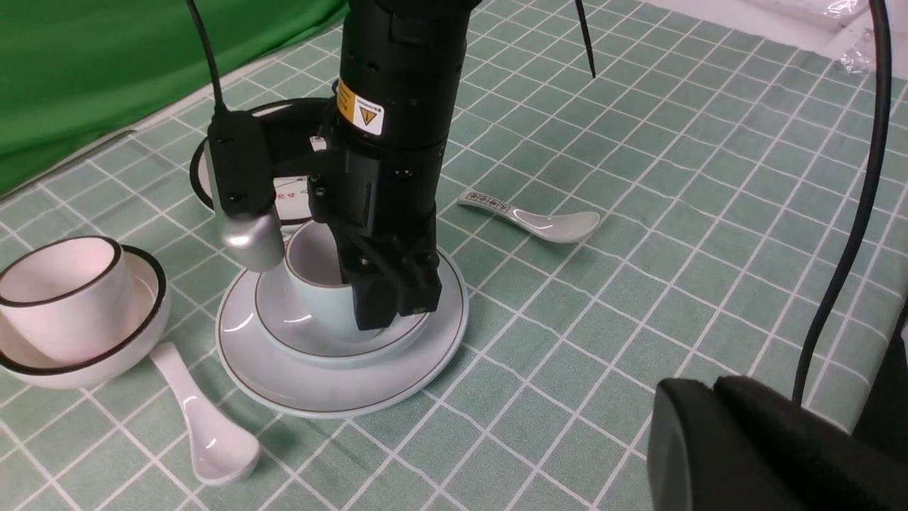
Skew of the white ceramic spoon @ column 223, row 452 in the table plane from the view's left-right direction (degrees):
45 degrees
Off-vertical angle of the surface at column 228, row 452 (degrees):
70 degrees
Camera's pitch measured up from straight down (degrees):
44 degrees
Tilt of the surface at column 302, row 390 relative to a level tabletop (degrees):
20 degrees
